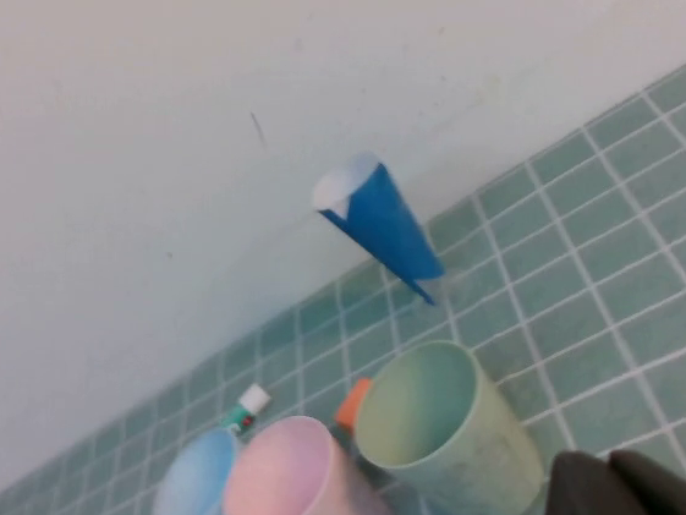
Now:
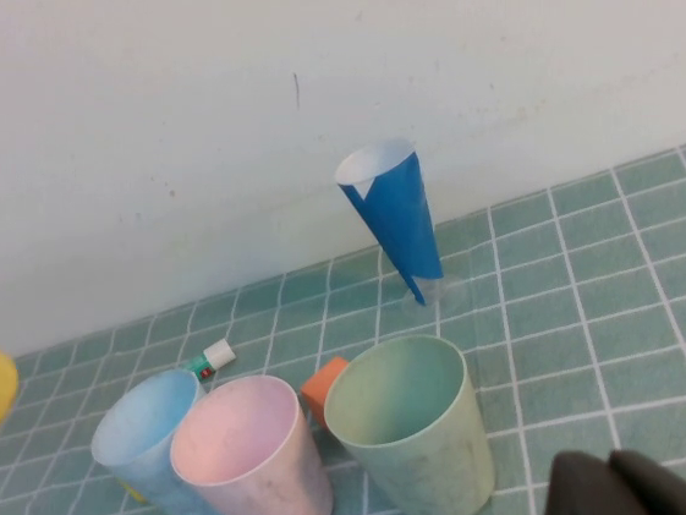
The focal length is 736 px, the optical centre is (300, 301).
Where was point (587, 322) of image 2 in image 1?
[595, 285]
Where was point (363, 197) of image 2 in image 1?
[344, 217]
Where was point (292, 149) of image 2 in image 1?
[272, 188]
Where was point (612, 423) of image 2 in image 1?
[642, 382]
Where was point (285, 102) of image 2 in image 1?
[253, 146]
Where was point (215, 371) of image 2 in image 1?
[256, 416]
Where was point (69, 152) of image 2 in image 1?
[64, 245]
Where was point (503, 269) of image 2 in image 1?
[502, 251]
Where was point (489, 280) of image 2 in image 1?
[491, 265]
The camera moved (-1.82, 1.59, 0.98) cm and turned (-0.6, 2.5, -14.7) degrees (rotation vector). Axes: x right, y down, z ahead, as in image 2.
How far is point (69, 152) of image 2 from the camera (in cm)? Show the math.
In image 1: (64, 245)
Lens distortion: small
Corrected for the turn = (64, 245) rotated by (0.6, -2.5, 14.7) degrees = (52, 173)
Disparity in y = 173 - 152 = 21 px
Pixels from centre = 173 - 301 = -128 px
Depth = (focal length × move down - pixels from centre × move ahead) / disparity = (736 × 1.59 - (-128) × 0.98) / 21 = (1170.24 - (-125.44)) / 21 = 1295.68 / 21 = 61.7 cm
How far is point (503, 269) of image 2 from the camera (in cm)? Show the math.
In image 1: (502, 251)
Lens distortion: small
Corrected for the turn = (502, 251) rotated by (0.6, -2.5, 14.7) degrees = (475, 292)
Disparity in x = 475 - 503 = -28 px
Pixels from centre = 475 - 300 = 175 px
Depth = (focal length × move right - pixels from centre × move ahead) / disparity = (736 × (-1.82) - 175 × 0.98) / (-28) = (-1339.52 - 171.5) / (-28) = -1511.02 / (-28) = 54.0 cm
